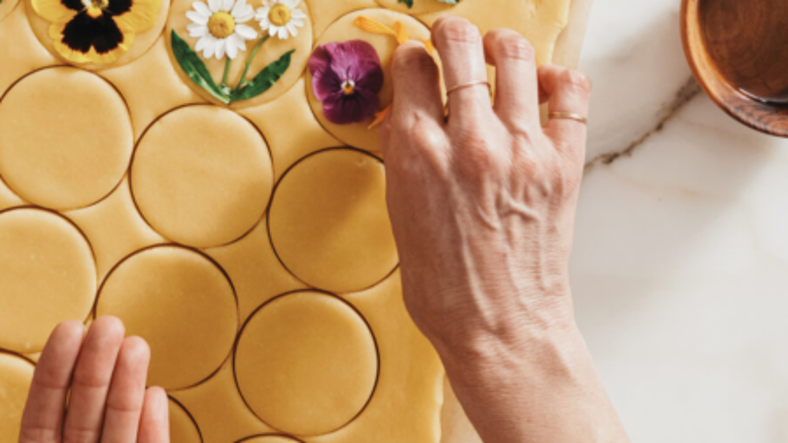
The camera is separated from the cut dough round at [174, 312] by 55.0 cm.
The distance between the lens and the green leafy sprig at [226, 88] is 55.6 cm.
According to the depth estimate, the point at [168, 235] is 55.3 cm from the camera.
